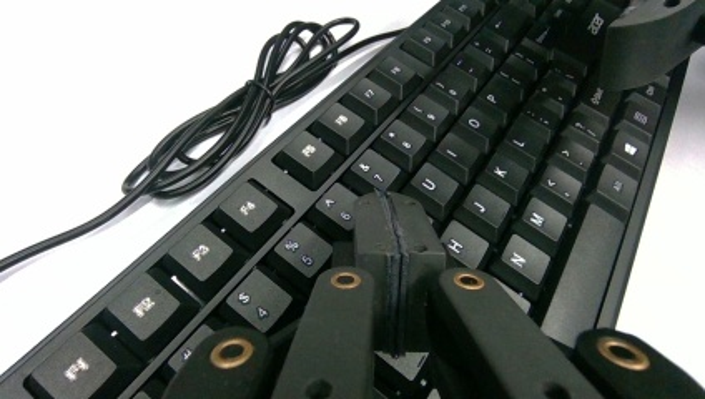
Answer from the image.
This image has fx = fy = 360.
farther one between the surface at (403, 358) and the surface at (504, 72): surface at (504, 72)
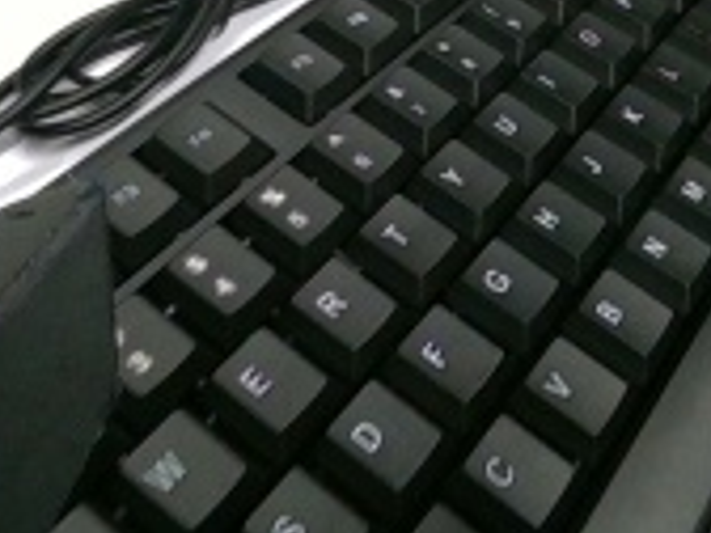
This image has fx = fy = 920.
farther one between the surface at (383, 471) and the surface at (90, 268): surface at (383, 471)
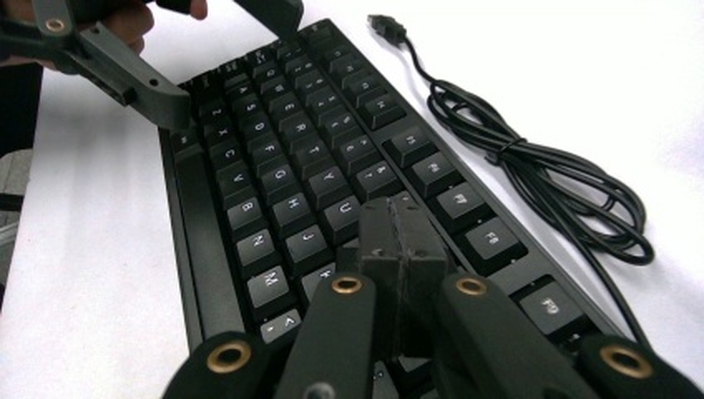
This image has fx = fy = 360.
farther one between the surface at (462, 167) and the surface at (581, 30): surface at (581, 30)
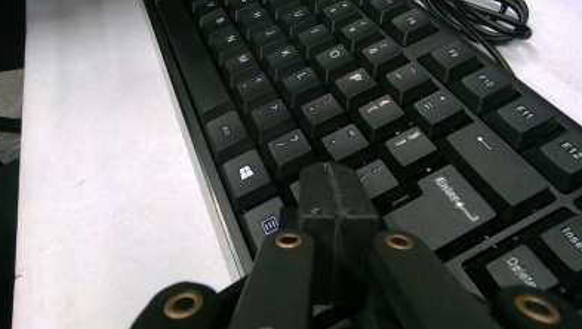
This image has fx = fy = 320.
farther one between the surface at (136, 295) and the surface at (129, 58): surface at (129, 58)
